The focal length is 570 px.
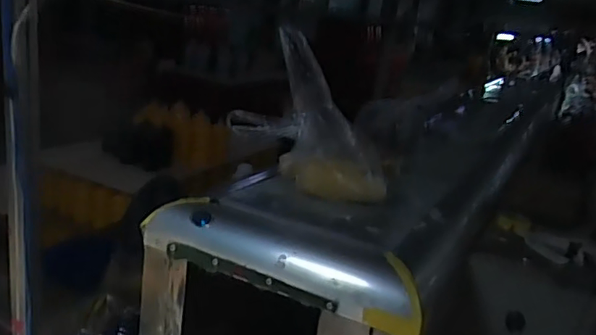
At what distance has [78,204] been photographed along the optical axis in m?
2.01

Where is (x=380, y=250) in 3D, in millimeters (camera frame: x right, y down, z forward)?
(106, 107, 735)

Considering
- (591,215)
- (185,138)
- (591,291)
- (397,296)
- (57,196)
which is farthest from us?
(185,138)

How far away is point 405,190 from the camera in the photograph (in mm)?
1039

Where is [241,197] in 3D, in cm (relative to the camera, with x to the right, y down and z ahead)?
(-8.9, 4.7, 88.7)

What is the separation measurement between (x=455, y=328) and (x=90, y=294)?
3.555 feet

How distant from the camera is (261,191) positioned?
0.93m

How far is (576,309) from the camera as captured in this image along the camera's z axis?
854 millimetres

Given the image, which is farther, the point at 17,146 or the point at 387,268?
the point at 17,146

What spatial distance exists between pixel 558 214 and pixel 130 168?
56.93 inches

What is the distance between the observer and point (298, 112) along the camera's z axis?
2.962ft

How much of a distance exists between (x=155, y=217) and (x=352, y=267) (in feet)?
0.98

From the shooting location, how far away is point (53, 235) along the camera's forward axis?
6.616 feet

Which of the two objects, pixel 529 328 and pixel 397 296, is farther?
pixel 529 328

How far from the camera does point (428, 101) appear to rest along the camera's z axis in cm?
132.4

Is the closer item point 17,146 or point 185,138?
point 17,146

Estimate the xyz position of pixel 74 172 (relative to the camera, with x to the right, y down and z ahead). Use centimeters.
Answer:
(-80.8, 1.9, 199.7)

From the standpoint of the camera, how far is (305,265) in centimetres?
73.9

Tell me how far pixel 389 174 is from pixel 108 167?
1.28 m

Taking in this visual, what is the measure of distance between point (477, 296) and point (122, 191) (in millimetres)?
1411

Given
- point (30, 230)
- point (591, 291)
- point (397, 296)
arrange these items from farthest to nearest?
1. point (30, 230)
2. point (591, 291)
3. point (397, 296)

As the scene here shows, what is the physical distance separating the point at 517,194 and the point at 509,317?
16.55 inches

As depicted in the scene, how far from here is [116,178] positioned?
201.1cm
